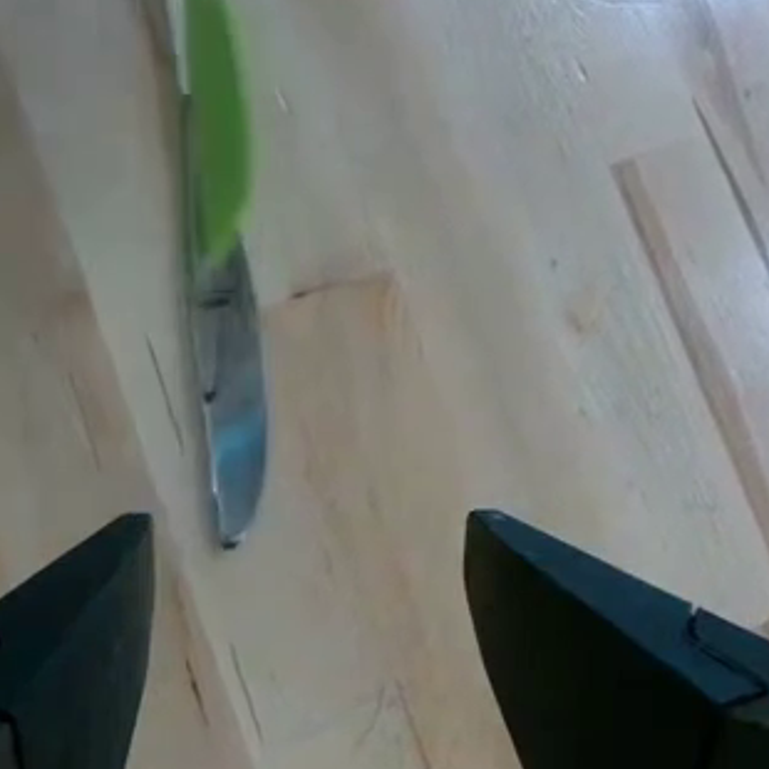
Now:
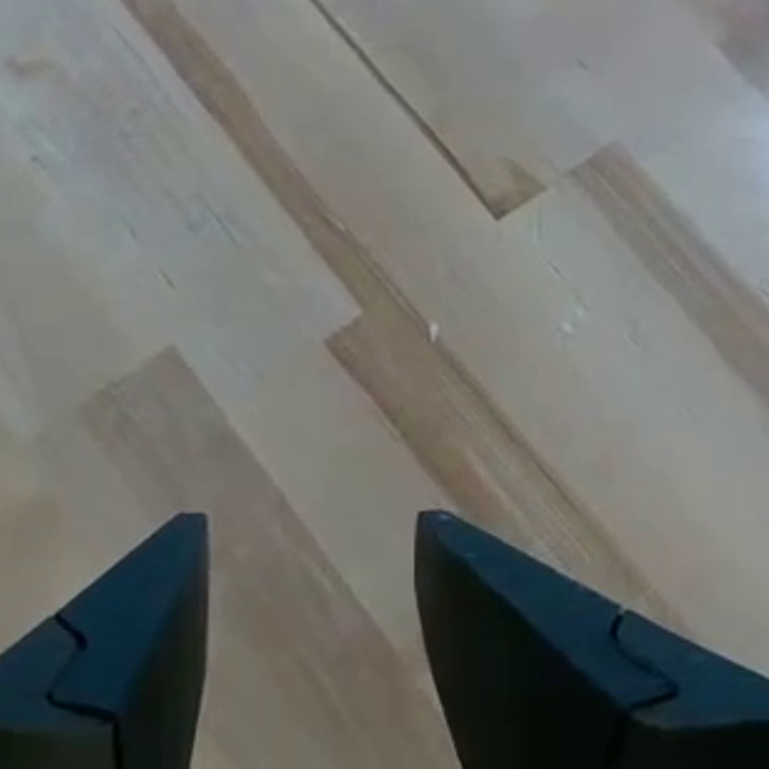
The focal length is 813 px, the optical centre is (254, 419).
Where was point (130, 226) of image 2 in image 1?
[642, 491]
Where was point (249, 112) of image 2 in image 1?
[737, 417]
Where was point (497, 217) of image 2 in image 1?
out of view
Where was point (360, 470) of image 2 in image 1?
out of view
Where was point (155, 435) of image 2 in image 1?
hidden
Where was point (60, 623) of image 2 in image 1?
on the gripper
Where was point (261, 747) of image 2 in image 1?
out of view
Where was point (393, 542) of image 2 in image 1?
out of view
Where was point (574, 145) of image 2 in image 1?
out of view
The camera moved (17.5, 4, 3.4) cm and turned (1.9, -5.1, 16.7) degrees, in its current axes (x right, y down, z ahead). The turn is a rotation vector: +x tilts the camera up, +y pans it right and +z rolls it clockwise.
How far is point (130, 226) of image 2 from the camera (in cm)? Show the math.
In image 1: (642, 491)
Lens distortion: small
Corrected for the turn = (642, 491) rotated by (-1.9, 5.1, -16.7) degrees = (743, 391)
Shift in x = 743 - 130 = 613 px
Pixels from centre = 743 - 254 = 489 px
Depth = (focal length * move right - pixels from centre * move ahead) / shift = (813 * 17.5 - 489 * 3.4) / 613 = (14227.5 - 1662.6) / 613 = 12564.9 / 613 = 20.5 cm
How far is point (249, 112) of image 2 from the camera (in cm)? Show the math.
In image 1: (737, 417)
Lens distortion: small
Corrected for the turn = (737, 417) rotated by (-1.9, 5.1, -16.7) degrees = (820, 287)
Shift in x = 820 - 249 = 571 px
Pixels from centre = 820 - 254 = 566 px
Depth = (focal length * move right - pixels from centre * move ahead) / shift = (813 * 17.5 - 566 * 3.4) / 571 = (14227.5 - 1924.4) / 571 = 12303.1 / 571 = 21.5 cm
